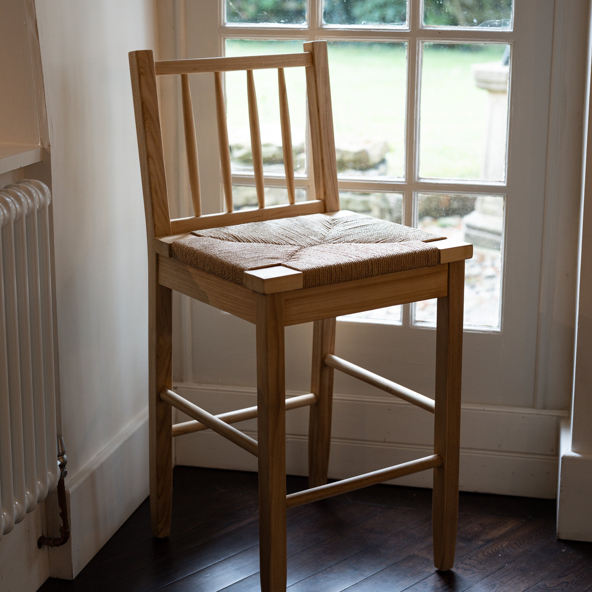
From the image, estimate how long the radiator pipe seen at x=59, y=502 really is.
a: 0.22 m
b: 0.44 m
a: 0.22 m
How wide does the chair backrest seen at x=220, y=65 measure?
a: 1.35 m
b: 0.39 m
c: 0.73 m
b: 0.39 m
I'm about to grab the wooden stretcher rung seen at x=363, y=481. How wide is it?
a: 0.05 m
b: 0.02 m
b: 0.02 m
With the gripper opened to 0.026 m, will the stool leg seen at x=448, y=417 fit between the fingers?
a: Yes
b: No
b: No
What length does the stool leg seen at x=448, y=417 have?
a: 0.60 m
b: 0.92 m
a: 0.60 m
